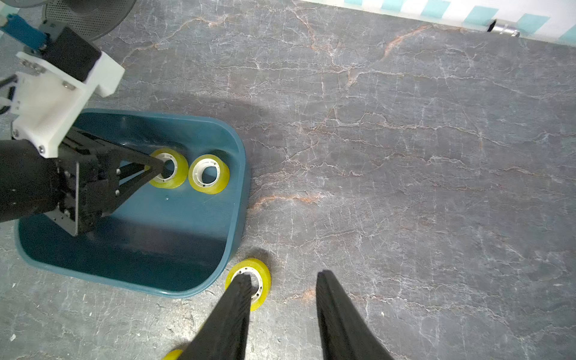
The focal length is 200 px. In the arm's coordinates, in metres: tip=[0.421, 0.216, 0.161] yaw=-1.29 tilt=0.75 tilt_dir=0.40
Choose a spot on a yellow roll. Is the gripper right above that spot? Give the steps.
Yellow roll: pixel (249, 266)
Going straight down, the gripper lands at: (297, 259)
Error right in the image ~ -0.054 m
Error up in the image ~ -0.006 m
Image right, in the arm's axes = (cos(yaw), sin(yaw)) = (cos(-1.29), sin(-1.29)) = (0.277, -0.961)
Image up, in the arm's axes = (-sin(yaw), cos(yaw)) = (0.961, 0.277)
Move = error right * image right + error up * image up = -0.054 * (0.277, -0.961) + (-0.006) * (0.961, 0.277) = (-0.021, 0.050) m
New position = tip + move = (0.421, 0.216) + (-0.021, 0.050) = (0.400, 0.266) m
Length of the move = sqrt((-0.021)**2 + 0.050**2) = 0.054 m
Lined up (within 0.02 m)? 0.054 >= 0.02, so no
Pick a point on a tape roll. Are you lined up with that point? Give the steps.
Tape roll: pixel (208, 160)
Going straight down, the gripper lands at: (297, 259)
Error right in the image ~ -0.112 m
Error up in the image ~ 0.110 m
Image right, in the arm's axes = (cos(yaw), sin(yaw)) = (cos(-1.29), sin(-1.29)) = (0.277, -0.961)
Image up, in the arm's axes = (-sin(yaw), cos(yaw)) = (0.961, 0.277)
Move = error right * image right + error up * image up = -0.112 * (0.277, -0.961) + 0.110 * (0.961, 0.277) = (0.075, 0.138) m
New position = tip + move = (0.421, 0.216) + (0.075, 0.138) = (0.496, 0.354) m
Length of the move = sqrt(0.075**2 + 0.138**2) = 0.157 m
Lined up (within 0.02 m)? 0.157 >= 0.02, so no
